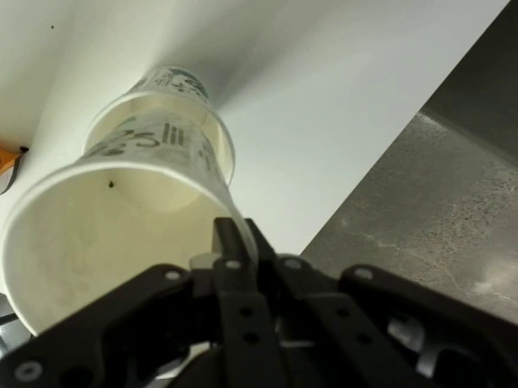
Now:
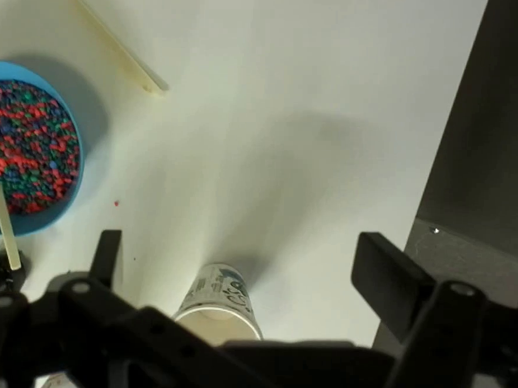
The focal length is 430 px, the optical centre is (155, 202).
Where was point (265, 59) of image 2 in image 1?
out of view
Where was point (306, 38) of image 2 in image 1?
out of view
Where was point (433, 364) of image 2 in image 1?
on the gripper
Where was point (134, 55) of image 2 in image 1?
out of view
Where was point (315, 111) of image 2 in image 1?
out of view
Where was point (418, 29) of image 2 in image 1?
out of view
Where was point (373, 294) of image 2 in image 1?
on the gripper
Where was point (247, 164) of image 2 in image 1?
out of view
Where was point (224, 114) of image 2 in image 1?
out of view
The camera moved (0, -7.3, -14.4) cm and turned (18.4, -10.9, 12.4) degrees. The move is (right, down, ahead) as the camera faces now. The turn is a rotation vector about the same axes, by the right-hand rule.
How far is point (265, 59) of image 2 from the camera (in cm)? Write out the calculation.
Match in image 1: out of view, so can't triangulate
Depth ≈ 41.8 cm
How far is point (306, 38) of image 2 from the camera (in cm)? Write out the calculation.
Match in image 1: out of view, so can't triangulate
Depth ≈ 40.6 cm
